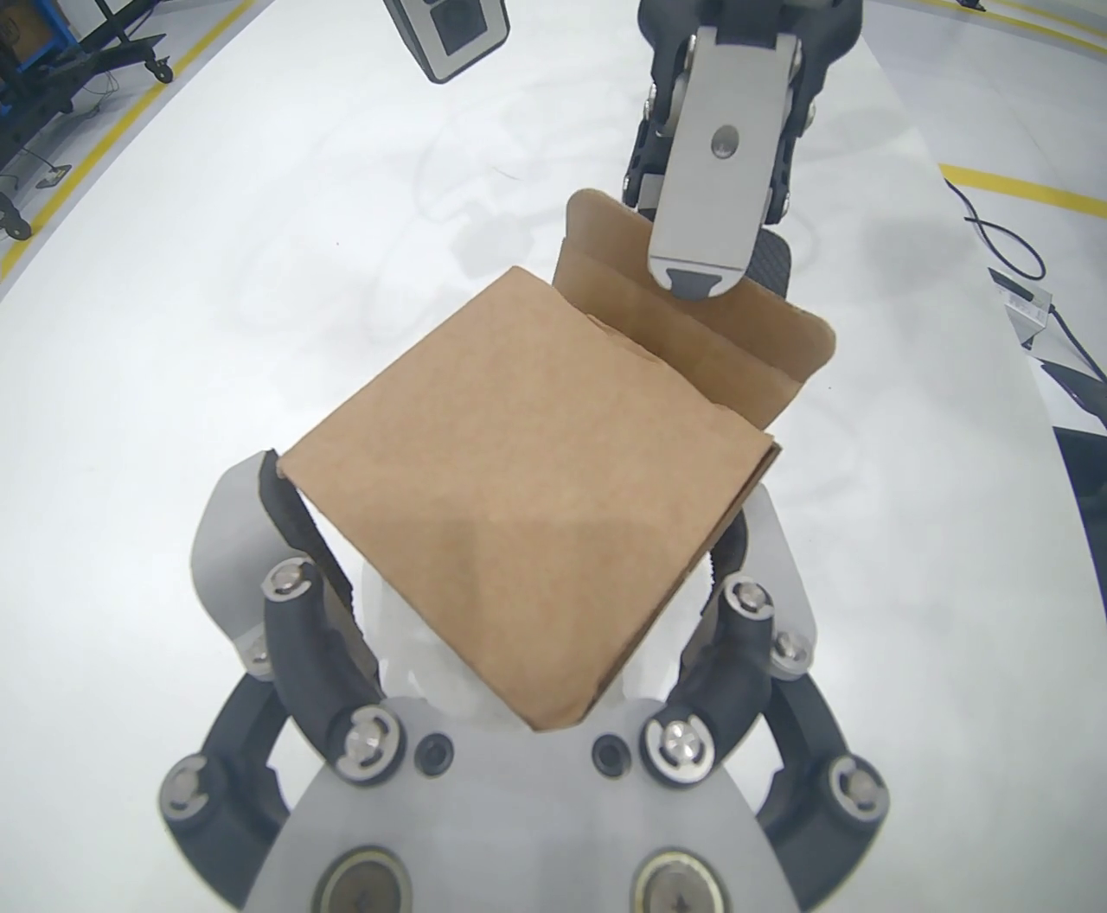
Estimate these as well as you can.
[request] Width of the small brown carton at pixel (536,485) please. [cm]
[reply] 9.9
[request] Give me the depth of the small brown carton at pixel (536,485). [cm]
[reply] 8.8
